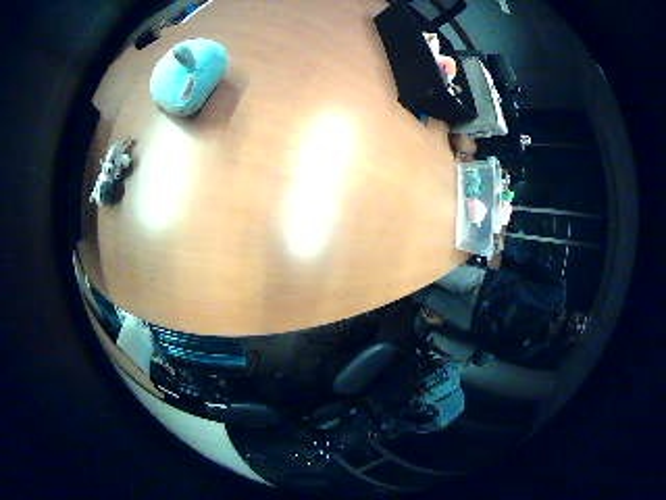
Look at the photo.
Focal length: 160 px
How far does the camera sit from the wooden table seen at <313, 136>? 24.8 cm from the camera.
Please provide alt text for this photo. A fisheye view of a table holding a rounded light blue object, a black box and a transparent bin, with dark surroundings beyond.
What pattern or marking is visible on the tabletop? Faint wood grain with bright glare patches
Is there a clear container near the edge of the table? Yes, a clear container stands near the table's edge.
